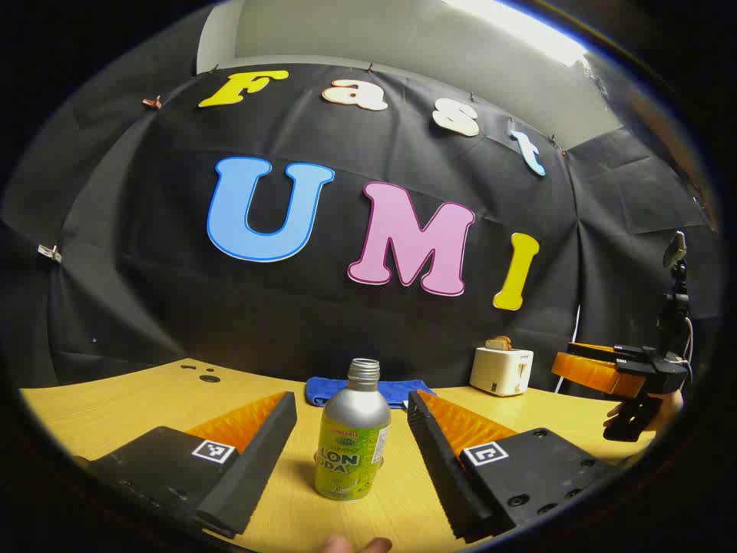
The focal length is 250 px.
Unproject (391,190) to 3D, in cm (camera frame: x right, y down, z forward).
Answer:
(6.9, -27.6, 65.8)

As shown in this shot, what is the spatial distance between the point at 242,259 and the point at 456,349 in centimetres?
70.1

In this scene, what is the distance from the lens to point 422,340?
68.3cm

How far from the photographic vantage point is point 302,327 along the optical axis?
59.3 centimetres

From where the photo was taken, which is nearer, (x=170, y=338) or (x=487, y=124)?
(x=170, y=338)

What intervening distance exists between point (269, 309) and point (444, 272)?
0.497 meters

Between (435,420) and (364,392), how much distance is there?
0.367ft

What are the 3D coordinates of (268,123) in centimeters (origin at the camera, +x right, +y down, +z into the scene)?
(-30.9, -55.9, 59.2)

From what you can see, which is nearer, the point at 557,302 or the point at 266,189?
the point at 266,189

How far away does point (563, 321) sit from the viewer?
0.790m

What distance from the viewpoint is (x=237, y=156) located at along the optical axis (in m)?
0.566

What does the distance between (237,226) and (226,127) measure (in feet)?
1.400

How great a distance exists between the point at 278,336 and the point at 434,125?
37.72 inches

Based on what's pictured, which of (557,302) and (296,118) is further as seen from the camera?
(557,302)

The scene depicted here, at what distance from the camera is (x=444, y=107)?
0.780m

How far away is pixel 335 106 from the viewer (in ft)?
2.163

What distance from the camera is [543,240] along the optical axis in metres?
0.817

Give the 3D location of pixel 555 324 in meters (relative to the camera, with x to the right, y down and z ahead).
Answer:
(0.781, 0.218, 0.787)

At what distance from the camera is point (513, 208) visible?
2.639 ft

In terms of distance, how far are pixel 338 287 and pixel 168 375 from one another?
0.509 metres

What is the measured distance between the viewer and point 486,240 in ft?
2.545
